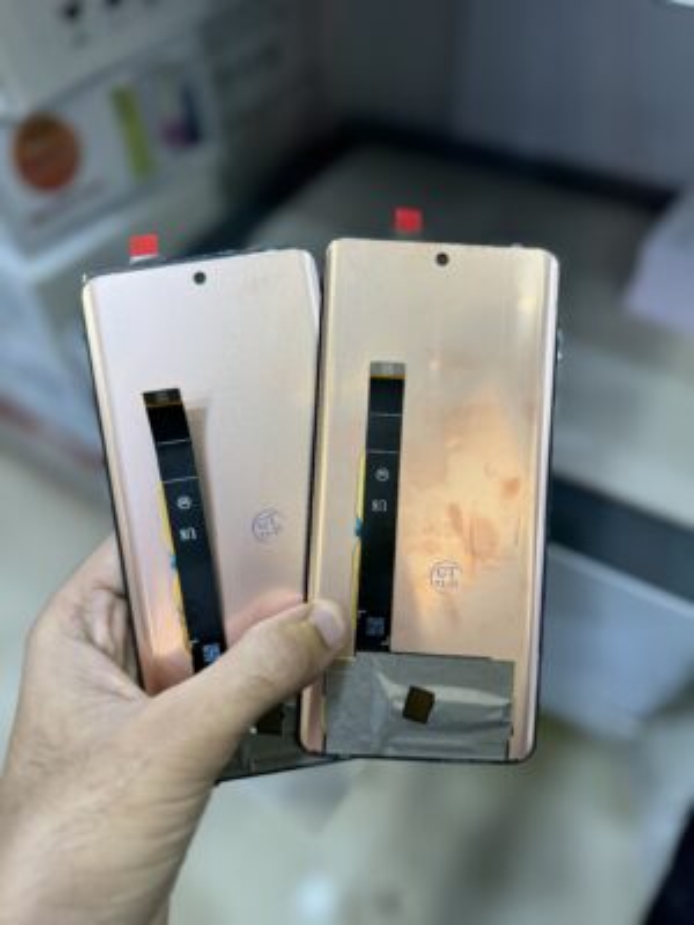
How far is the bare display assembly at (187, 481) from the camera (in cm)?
19.9
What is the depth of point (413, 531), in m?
0.195
